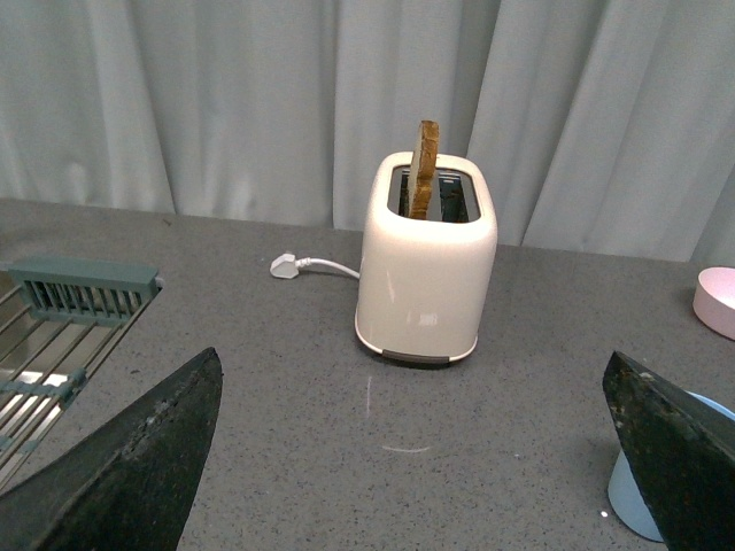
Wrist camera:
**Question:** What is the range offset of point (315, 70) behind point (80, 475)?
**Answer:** approx. 22.4 inches

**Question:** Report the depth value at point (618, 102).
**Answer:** approx. 23.2 inches

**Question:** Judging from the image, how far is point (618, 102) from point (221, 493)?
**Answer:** approx. 25.2 inches

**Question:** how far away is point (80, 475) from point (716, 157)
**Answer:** approx. 31.3 inches

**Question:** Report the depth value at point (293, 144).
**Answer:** approx. 27.3 inches

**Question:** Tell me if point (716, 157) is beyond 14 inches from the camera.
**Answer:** yes

